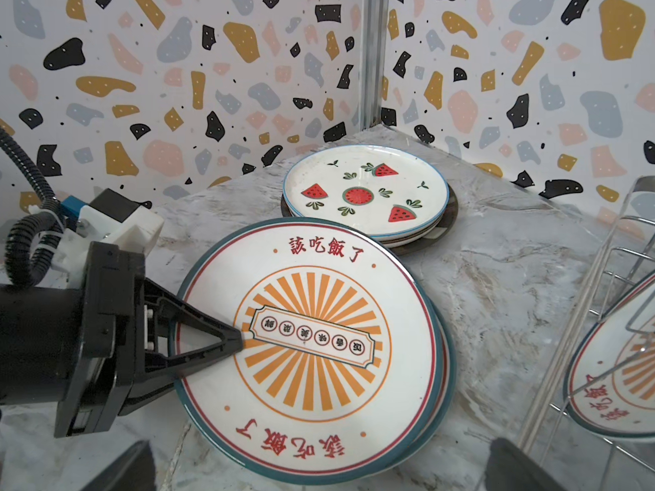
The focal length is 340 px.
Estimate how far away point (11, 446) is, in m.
0.259
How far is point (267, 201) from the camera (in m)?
0.488
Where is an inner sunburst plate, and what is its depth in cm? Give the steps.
Pixel: (317, 404)
Edges: (306, 484), (315, 220)
Size in pixels = sqrt((315 - 306)^2 + (484 - 220)^2) = 264 px
Actual size: about 20.0 cm
Distance from the camera = focal length * actual size / size in pixels = 340 * 20.0 / 264 = 25.8 cm
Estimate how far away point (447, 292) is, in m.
0.350
